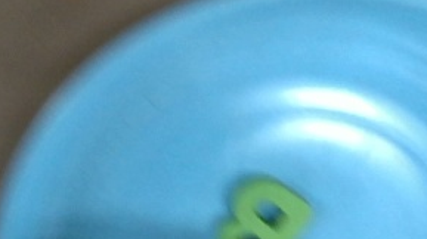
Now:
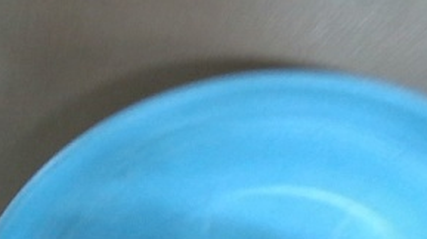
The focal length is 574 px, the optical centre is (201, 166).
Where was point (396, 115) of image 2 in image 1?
[420, 26]
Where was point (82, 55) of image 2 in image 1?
out of view
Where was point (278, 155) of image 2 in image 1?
[304, 73]
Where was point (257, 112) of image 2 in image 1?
[285, 26]
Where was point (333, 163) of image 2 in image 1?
[357, 79]
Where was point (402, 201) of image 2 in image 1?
[425, 118]
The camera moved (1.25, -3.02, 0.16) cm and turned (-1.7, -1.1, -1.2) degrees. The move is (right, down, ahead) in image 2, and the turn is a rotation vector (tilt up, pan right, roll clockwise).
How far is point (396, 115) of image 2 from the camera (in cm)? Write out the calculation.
Match in image 1: (420, 26)
Lens distortion: small
With the camera's turn undone = (420, 26) rotated by (1.7, 1.1, 1.2) degrees = (438, 11)
Shift in y = 11 - 115 = -104 px
Pixels from centre = 11 - 166 = -155 px
Depth = (focal length * move down - pixels from centre * move ahead) / shift = (574 * (-3.02) - (-155) * 0.16) / (-104) = (-1733.48 - (-24.8)) / (-104) = -1708.68 / (-104) = 16.4 cm
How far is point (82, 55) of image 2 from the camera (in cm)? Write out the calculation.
Match in image 1: out of view, so can't triangulate
Estimated depth ~ 17.4 cm
